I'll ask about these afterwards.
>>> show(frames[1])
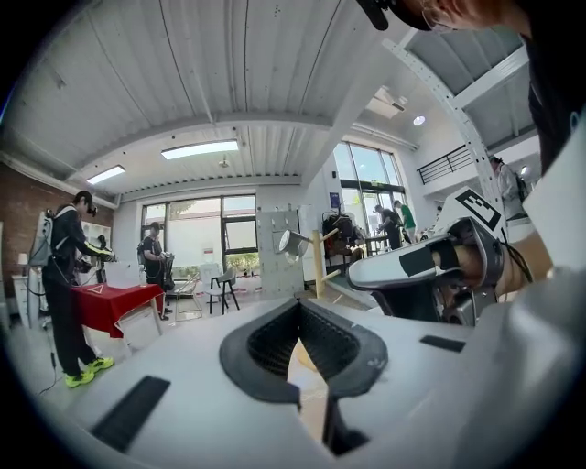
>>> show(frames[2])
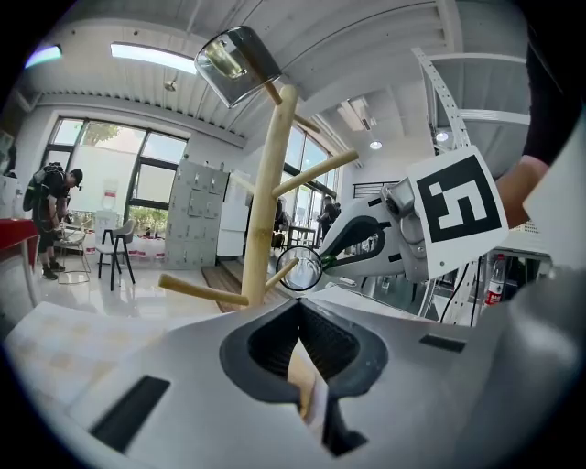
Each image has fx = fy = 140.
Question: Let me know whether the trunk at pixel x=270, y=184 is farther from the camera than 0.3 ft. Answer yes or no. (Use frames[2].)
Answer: yes

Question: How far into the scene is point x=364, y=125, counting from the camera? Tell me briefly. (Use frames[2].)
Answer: 12.8 ft or so.

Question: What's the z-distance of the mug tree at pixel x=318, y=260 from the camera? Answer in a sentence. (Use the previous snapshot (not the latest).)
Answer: Its depth is about 1.1 ft.

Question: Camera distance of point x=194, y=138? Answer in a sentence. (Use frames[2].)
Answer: I'd say 7.0 ft.

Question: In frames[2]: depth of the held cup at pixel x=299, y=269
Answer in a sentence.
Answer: Its depth is about 0.6 ft.

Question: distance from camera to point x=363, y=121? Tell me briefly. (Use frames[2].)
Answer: Looks like 12.2 ft.

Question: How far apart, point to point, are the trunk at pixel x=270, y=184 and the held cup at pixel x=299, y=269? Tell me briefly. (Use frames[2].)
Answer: 0.4 ft or so.

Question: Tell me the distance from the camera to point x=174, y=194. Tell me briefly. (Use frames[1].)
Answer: Depth: 9.4 ft.

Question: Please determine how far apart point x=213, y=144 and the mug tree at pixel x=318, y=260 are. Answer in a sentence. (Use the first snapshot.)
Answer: They're about 7.0 ft apart.

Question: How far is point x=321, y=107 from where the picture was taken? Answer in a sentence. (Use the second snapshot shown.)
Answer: It's 5.0 ft away.

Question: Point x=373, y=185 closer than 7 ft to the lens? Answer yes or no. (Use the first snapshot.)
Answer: no

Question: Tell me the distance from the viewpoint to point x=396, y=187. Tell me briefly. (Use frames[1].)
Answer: 16.1 ft.

